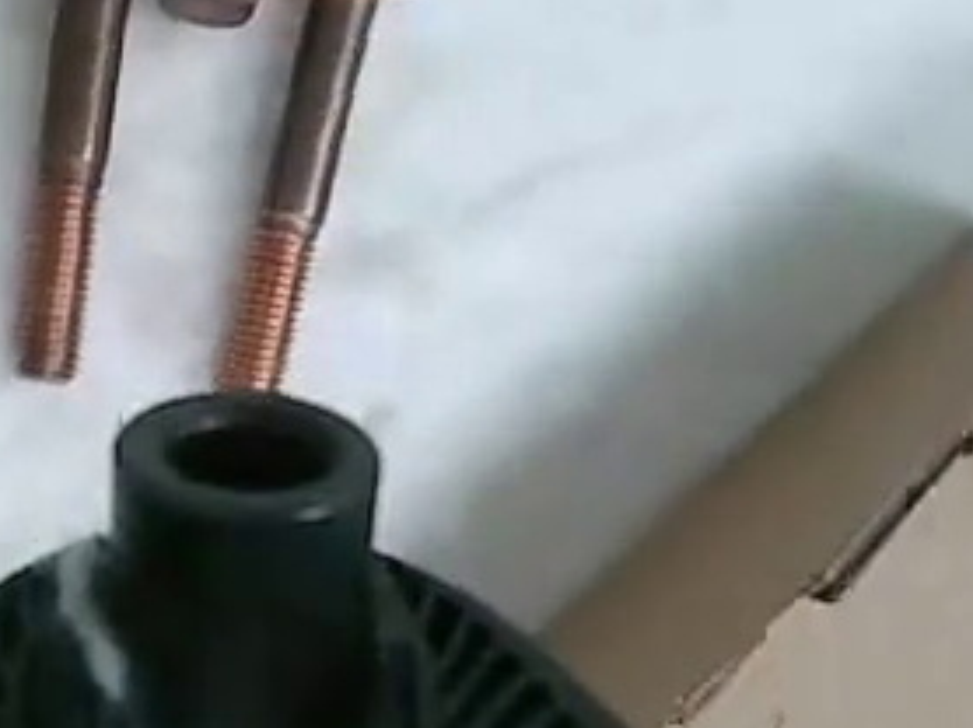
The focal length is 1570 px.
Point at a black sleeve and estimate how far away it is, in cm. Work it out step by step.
Location: (236, 715)
Edge pixels: (83, 659), (384, 653)
Apparent size = √((384 − 83)² + (659 − 653)²) = 301 px
Real size ≈ 2.3 cm
Depth = focal length × real size ÷ apparent size = 1570 × 2.3 ÷ 301 = 12.0 cm
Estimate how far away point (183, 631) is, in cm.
11.3
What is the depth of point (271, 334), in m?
0.225
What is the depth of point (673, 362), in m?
0.250
